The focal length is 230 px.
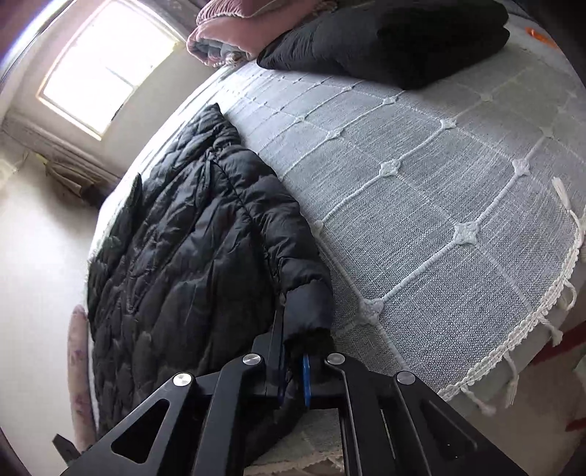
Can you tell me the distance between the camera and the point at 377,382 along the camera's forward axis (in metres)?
0.069

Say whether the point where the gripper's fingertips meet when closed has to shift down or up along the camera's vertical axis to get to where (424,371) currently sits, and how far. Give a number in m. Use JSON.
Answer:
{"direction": "down", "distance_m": 0.029}

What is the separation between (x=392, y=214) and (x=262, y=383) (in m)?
0.135

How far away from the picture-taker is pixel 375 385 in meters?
0.068

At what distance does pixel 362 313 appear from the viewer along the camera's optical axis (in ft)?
0.439

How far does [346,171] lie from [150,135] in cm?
279.8

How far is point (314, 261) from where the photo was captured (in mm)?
137

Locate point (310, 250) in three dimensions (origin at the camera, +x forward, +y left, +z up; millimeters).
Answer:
(142, -11, 2)

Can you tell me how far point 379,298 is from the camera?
0.132m

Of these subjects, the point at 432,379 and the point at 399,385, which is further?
the point at 432,379

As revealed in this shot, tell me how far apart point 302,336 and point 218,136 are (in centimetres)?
32.4

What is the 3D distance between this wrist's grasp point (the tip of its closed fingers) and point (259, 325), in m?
0.033

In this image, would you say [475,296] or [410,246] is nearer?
[475,296]

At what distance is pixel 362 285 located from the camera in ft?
0.465

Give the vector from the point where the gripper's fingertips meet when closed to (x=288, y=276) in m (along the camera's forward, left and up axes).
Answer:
(0.000, 0.004, 0.024)

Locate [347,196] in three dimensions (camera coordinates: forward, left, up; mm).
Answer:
(176, -44, 47)

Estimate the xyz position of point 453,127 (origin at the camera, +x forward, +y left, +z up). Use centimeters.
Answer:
(13.7, -14.0, 11.2)

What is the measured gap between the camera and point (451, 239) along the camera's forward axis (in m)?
0.117

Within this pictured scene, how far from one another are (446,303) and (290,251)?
0.101 m

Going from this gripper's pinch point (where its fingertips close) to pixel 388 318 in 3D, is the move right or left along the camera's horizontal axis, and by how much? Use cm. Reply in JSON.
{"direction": "right", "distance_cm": 5.6}

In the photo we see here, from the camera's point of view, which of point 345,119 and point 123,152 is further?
point 123,152

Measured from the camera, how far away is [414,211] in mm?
139

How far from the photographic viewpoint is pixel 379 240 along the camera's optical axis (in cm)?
14.7

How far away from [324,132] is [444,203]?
155mm

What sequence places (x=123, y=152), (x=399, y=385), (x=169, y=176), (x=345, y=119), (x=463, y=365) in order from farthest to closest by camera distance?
(x=123, y=152) → (x=169, y=176) → (x=345, y=119) → (x=463, y=365) → (x=399, y=385)

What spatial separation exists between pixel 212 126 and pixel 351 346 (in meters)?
0.380

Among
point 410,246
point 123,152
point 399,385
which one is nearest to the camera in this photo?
point 399,385
